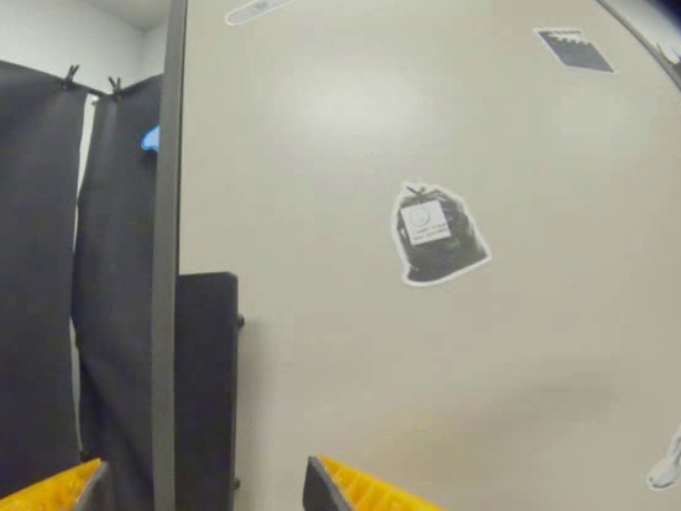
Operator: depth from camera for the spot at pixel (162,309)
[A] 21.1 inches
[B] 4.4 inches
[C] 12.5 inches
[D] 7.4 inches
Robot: D
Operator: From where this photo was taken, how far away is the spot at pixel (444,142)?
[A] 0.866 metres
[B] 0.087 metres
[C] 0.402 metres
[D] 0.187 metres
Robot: D
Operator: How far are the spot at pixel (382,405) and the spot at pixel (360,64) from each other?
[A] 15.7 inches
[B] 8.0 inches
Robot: B
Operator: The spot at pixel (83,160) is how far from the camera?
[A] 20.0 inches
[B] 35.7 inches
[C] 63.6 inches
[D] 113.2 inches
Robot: B
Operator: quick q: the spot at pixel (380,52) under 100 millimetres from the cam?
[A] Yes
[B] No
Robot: B
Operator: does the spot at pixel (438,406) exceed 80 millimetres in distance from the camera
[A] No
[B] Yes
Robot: B
